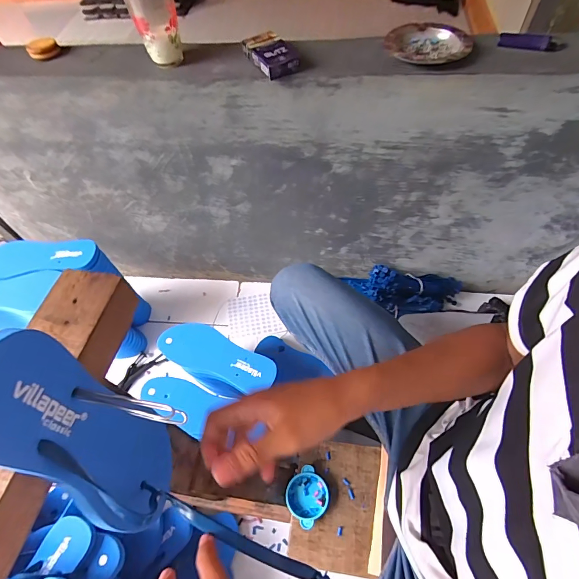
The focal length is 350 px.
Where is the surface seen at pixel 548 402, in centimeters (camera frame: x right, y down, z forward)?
(17.9, 7.9, 23.7)

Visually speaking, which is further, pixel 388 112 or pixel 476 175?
pixel 476 175

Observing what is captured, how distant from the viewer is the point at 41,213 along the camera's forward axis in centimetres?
83.3

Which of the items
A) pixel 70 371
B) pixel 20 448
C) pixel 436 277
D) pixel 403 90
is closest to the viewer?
pixel 20 448

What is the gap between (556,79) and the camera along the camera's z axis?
0.477 meters

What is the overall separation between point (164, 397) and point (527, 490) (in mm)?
558

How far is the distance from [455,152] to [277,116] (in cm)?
29.7

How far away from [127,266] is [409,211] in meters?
0.741

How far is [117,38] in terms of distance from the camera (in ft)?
5.705

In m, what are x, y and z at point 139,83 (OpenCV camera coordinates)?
(-0.229, -0.313, 0.554)

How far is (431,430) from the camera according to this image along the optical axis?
0.456 meters

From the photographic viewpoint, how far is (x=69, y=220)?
33.09 inches

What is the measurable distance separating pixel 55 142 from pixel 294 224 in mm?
467

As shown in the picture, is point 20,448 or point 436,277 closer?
point 20,448

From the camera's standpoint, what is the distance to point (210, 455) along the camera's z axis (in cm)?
30.5

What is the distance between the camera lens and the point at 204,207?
758mm

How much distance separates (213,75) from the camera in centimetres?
53.4

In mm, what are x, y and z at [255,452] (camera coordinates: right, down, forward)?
(-26, 125, 266)

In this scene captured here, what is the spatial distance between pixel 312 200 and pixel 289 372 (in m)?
0.364

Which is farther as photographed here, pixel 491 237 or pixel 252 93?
pixel 491 237

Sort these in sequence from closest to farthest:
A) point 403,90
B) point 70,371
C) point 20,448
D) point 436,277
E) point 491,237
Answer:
1. point 20,448
2. point 70,371
3. point 403,90
4. point 491,237
5. point 436,277

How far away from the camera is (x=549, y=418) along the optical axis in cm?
22.8

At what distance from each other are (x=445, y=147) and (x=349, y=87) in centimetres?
18.6
